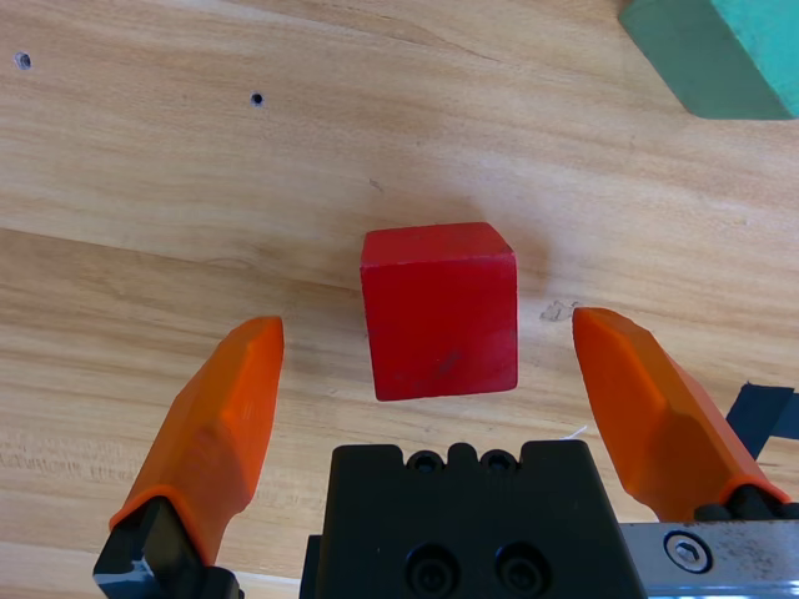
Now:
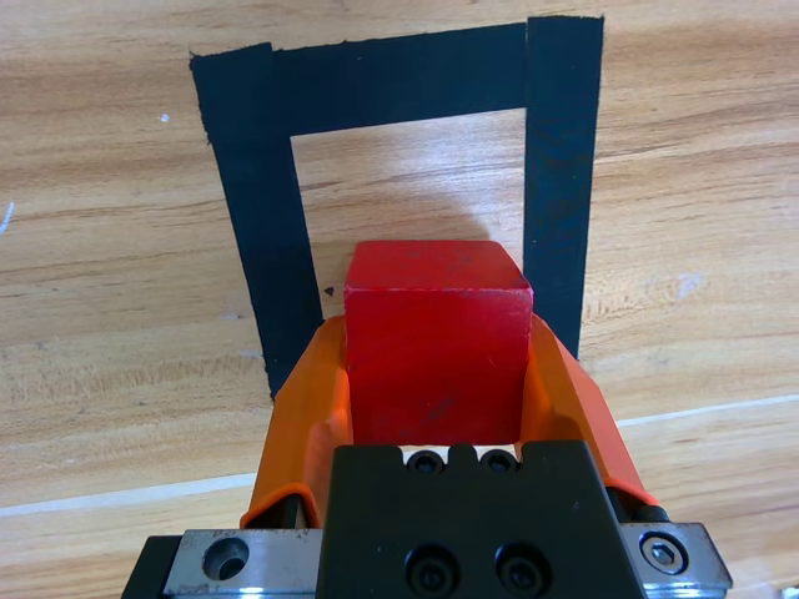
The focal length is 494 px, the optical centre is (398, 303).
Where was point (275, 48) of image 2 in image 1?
[794, 391]
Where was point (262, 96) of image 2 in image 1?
[769, 412]
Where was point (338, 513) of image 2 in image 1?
on the gripper
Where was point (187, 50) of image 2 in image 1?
[746, 379]
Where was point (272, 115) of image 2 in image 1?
[767, 423]
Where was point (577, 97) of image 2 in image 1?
out of view
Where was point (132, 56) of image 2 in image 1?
[714, 374]
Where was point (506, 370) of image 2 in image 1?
moved
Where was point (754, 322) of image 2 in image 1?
out of view
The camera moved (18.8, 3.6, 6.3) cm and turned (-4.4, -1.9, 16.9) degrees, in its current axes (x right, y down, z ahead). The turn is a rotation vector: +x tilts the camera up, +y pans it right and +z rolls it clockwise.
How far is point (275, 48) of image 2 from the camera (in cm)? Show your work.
In image 1: (794, 391)
Lens distortion: small
Corrected for the turn = (794, 391) rotated by (4.4, 1.9, -16.9) degrees = (824, 231)
Shift in x = 824 - 275 = 549 px
Pixels from centre = 824 - 398 = 426 px
Depth = (focal length × move right - pixels from centre × move ahead) / shift = (494 × 18.8 - 426 × 6.3) / 549 = (9287.2 - 2683.8) / 549 = 6603.4 / 549 = 12.0 cm
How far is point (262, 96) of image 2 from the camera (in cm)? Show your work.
In image 1: (769, 412)
Lens distortion: small
Corrected for the turn = (769, 412) rotated by (4.4, 1.9, -16.9) degrees = (804, 259)
Shift in x = 804 - 262 = 542 px
Pixels from centre = 804 - 398 = 406 px
Depth = (focal length × move right - pixels from centre × move ahead) / shift = (494 × 18.8 - 406 × 6.3) / 542 = (9287.2 - 2557.8) / 542 = 6729.4 / 542 = 12.4 cm
